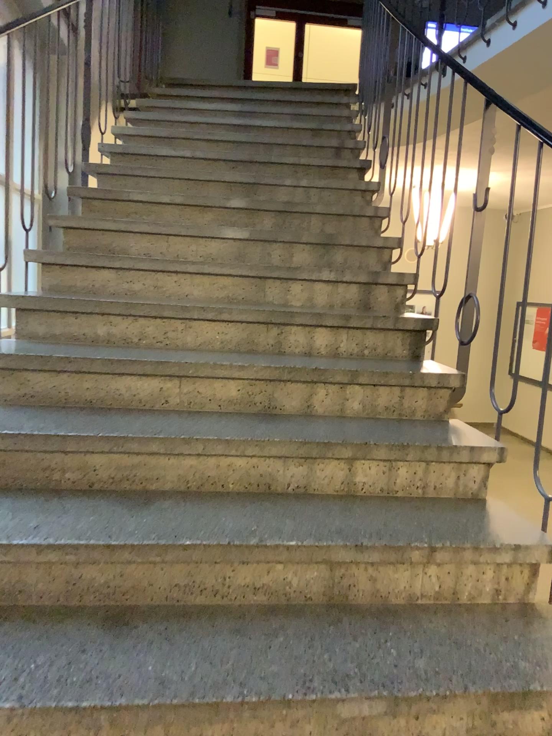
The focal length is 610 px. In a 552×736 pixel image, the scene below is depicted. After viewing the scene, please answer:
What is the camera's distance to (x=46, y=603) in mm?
1390

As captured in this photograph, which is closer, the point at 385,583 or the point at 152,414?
the point at 385,583

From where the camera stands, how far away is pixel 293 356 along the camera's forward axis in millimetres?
2229

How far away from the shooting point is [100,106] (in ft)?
11.5

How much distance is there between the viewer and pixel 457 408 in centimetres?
207

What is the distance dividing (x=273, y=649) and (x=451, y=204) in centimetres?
178

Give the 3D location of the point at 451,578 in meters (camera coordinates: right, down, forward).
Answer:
(0.43, 0.53, 1.50)

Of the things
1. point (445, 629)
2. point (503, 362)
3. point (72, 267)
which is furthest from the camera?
point (72, 267)

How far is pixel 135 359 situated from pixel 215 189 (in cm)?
153

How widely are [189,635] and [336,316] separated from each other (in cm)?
134

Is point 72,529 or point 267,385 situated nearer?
point 72,529

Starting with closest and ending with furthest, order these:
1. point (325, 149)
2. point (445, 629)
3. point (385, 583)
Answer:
point (445, 629) → point (385, 583) → point (325, 149)

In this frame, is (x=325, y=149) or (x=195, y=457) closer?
(x=195, y=457)

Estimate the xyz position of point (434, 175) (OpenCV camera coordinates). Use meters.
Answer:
(0.67, -0.77, 2.55)

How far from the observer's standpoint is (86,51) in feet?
11.2

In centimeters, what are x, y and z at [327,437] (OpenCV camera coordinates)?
(16, 23, 181)

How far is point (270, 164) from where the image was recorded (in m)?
3.63

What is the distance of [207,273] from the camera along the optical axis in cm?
259

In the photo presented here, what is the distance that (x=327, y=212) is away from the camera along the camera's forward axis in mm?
3154

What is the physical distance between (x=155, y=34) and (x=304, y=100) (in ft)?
4.16

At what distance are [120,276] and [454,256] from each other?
1338mm

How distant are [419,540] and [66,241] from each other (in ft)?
6.77

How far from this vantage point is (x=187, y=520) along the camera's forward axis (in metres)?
1.51
